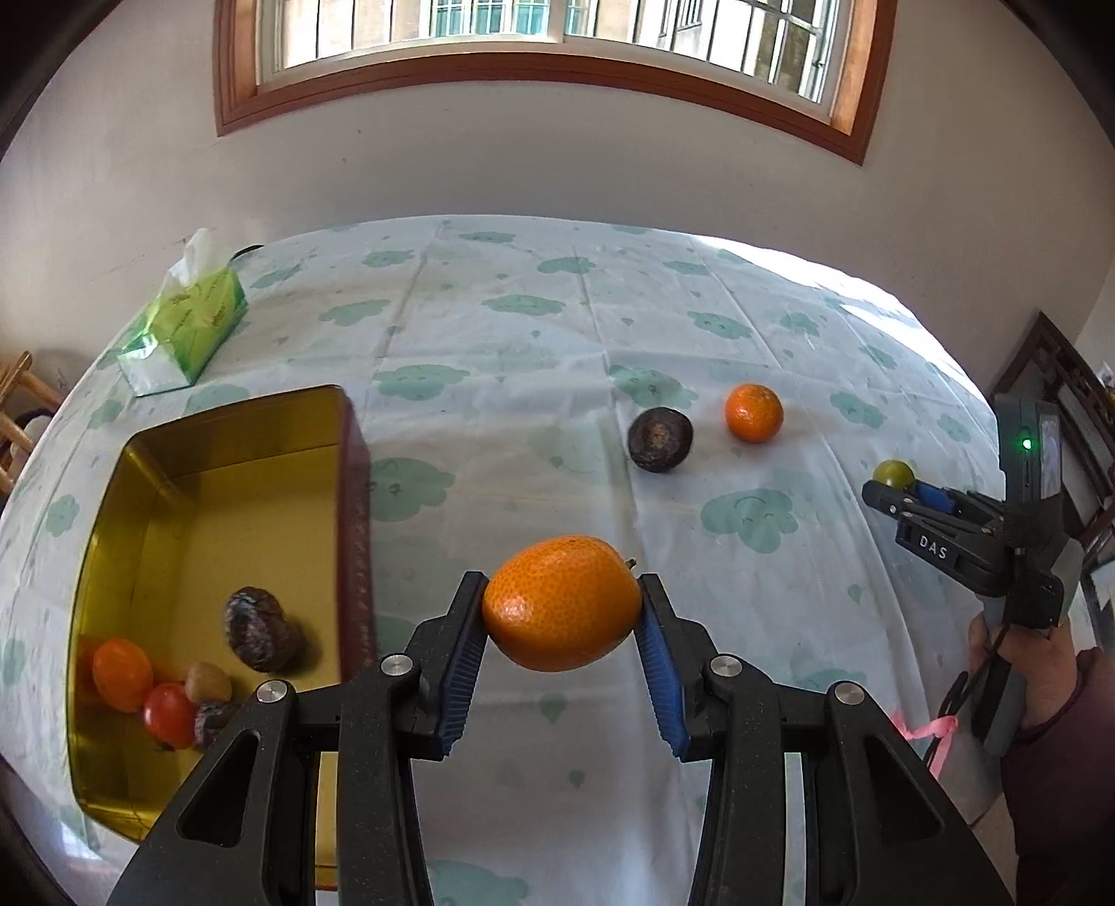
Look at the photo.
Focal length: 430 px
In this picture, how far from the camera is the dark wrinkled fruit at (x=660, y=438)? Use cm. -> 23.7
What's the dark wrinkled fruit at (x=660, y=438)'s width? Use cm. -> 3.7
